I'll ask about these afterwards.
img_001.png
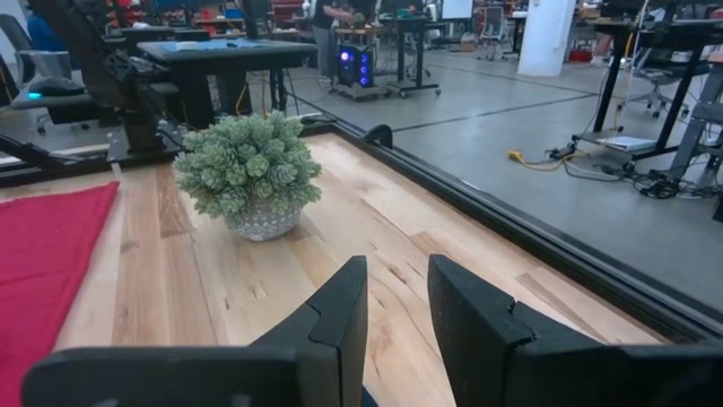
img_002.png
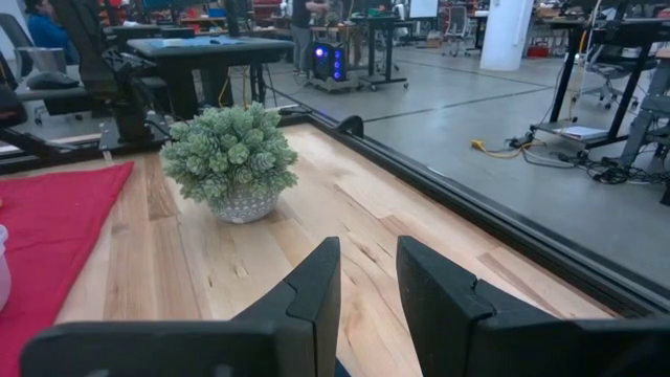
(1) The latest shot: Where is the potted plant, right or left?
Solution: left
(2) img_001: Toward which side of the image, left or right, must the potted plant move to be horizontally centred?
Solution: right
